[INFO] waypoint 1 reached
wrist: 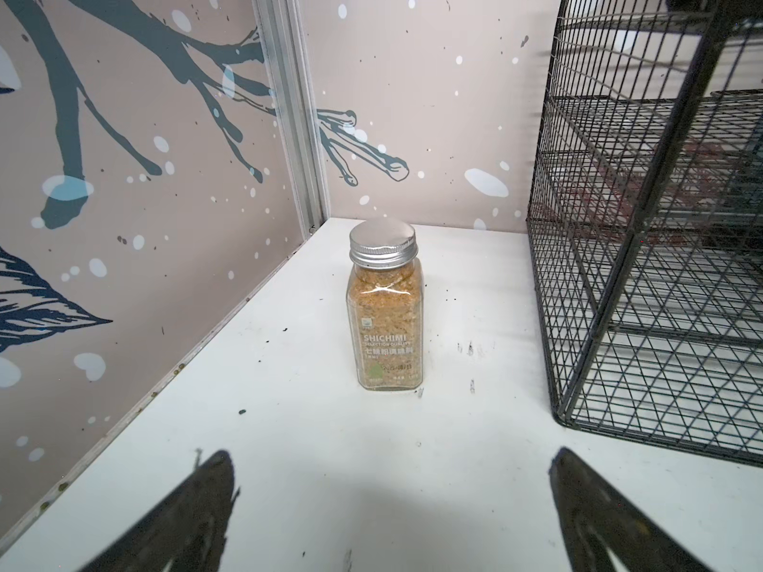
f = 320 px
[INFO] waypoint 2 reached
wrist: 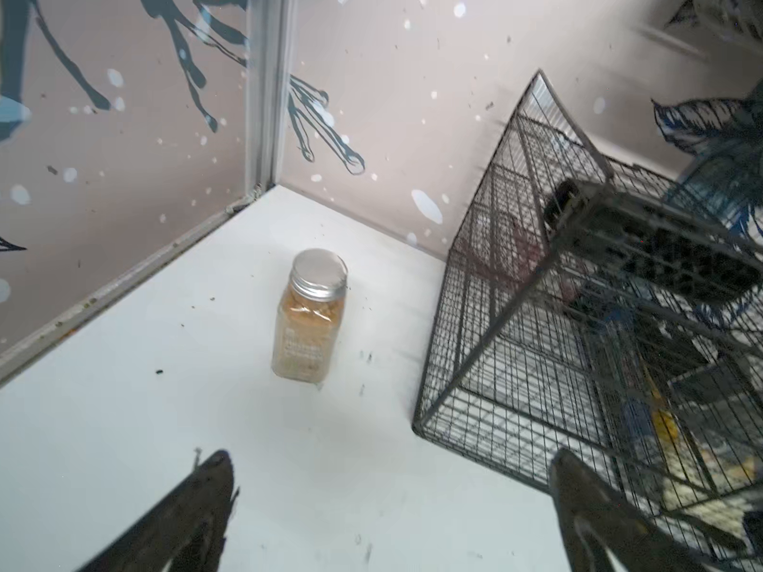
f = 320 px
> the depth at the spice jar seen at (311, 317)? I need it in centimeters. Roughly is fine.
around 25 cm
